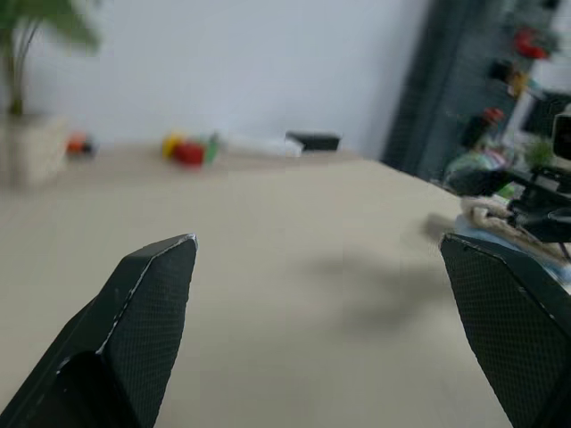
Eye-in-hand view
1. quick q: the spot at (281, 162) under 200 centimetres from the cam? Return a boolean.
True
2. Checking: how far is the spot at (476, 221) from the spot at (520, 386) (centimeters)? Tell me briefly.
Roughly 52.7 centimetres in a straight line.
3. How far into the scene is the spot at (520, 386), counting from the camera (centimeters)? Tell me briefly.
Roughly 6.8 centimetres from the viewpoint.
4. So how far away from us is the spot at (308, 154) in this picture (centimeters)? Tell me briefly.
About 90.2 centimetres.
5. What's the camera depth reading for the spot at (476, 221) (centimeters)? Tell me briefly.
Somewhere near 53.4 centimetres.
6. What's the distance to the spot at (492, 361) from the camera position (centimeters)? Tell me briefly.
7.7 centimetres from the camera.
